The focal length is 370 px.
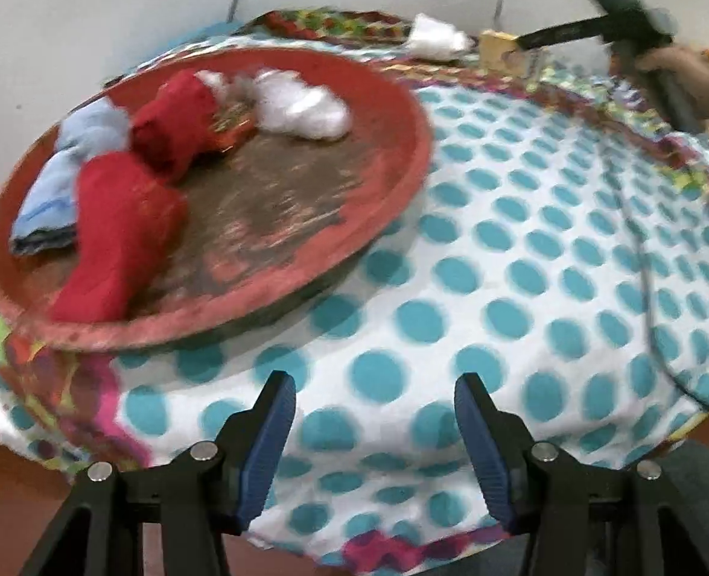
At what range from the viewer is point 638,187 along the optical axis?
9.83 inches

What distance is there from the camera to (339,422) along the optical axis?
14.1 cm

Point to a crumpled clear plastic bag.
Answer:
(302, 108)

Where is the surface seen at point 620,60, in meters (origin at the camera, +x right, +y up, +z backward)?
(0.257, 0.222, -0.238)

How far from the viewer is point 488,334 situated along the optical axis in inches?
6.43

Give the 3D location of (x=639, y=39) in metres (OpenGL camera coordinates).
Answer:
(0.250, 0.220, -0.197)

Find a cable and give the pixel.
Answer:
(647, 294)

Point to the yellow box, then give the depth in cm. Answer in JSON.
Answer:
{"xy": [501, 50], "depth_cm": 35.5}

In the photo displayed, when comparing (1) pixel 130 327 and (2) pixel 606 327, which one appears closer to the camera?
(1) pixel 130 327

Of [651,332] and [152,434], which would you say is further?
[651,332]

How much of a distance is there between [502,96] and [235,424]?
389 mm

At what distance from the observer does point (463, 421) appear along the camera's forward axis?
0.107 meters

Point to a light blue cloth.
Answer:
(60, 177)

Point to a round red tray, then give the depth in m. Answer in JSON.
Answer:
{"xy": [405, 183], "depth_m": 0.167}

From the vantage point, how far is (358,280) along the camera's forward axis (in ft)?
0.593

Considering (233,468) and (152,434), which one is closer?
(233,468)

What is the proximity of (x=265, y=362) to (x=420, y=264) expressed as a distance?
0.299 ft

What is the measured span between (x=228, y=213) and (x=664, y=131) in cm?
49.3

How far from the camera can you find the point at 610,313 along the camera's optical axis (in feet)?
0.558

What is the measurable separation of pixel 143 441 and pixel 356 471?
0.330ft

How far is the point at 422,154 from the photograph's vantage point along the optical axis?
0.604ft

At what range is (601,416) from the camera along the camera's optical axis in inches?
5.63
